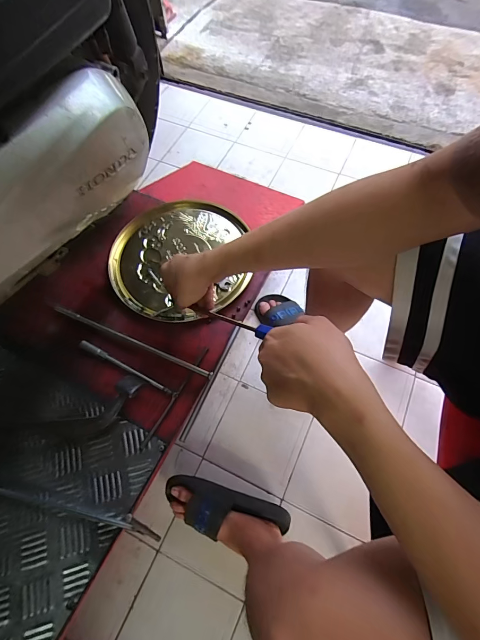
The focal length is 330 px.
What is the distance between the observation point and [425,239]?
0.329 meters

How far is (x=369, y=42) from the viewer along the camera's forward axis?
158.9cm

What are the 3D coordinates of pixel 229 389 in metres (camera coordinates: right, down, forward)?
(-0.028, 0.176, 0.845)

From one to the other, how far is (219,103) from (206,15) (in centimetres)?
83.0

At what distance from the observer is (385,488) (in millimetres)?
223

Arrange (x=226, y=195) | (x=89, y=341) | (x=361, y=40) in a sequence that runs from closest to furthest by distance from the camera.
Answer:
(x=89, y=341) < (x=226, y=195) < (x=361, y=40)

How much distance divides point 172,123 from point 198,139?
12.7 centimetres

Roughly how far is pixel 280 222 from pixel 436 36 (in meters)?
2.054

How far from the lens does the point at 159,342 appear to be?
0.545 meters

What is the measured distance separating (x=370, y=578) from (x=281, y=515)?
46.4 cm

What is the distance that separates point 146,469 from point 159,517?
330mm

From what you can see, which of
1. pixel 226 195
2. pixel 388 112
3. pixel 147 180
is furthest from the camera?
pixel 388 112

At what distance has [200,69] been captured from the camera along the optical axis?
4.993 ft

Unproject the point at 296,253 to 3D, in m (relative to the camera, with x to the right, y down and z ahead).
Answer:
(0.064, -0.075, 0.378)

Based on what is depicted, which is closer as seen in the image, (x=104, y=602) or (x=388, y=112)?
(x=104, y=602)

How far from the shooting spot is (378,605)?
9.02 inches

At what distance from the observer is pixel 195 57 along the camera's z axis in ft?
5.112

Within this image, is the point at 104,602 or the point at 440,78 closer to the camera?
the point at 104,602

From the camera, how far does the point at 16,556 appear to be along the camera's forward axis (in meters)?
0.427

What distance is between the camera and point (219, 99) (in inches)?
52.86

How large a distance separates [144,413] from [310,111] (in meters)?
1.364

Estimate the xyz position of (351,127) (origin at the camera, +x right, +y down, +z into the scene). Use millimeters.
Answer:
(425, -738, 1275)

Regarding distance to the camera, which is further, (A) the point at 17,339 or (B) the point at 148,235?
(B) the point at 148,235
